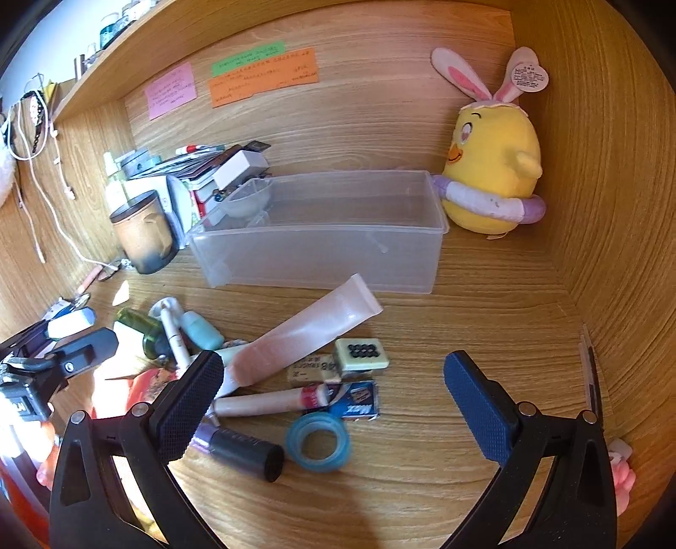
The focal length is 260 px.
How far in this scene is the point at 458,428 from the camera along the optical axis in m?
0.138

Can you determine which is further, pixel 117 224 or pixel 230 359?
pixel 117 224

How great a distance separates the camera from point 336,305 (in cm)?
18.5

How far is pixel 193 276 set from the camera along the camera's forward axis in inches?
12.70

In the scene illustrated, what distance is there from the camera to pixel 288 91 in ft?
1.118

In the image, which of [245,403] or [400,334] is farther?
[400,334]

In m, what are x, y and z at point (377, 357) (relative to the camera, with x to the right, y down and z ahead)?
(0.031, 0.054, 0.178)

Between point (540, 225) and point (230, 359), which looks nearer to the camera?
point (230, 359)

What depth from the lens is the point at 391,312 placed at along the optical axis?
0.756 ft

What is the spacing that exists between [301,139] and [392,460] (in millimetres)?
449

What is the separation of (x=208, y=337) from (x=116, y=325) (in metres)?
0.107

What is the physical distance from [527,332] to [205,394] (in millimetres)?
243

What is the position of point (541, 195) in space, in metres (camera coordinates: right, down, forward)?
(0.277, -0.113, 0.250)

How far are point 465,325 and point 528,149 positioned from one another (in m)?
0.201

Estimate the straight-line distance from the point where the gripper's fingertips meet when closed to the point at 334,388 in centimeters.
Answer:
5.8

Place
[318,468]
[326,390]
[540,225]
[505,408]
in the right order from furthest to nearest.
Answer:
1. [540,225]
2. [326,390]
3. [318,468]
4. [505,408]

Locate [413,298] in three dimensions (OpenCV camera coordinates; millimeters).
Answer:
(77, 17, 239)

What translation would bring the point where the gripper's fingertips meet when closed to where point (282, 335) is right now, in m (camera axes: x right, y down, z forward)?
(-0.037, 0.003, 0.053)

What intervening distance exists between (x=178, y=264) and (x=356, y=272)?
288 mm

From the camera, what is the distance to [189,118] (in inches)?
15.34

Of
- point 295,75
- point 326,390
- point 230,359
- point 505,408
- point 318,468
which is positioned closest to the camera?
point 505,408

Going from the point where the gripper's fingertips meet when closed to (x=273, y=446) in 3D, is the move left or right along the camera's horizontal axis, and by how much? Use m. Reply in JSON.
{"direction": "left", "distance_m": 0.036}

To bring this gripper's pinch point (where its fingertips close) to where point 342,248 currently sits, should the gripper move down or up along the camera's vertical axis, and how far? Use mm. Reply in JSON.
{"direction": "up", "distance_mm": 64}

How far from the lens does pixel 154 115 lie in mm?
382

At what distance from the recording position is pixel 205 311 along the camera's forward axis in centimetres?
26.6

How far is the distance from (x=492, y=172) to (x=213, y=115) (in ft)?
1.536

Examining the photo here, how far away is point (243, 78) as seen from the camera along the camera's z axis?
32.9cm
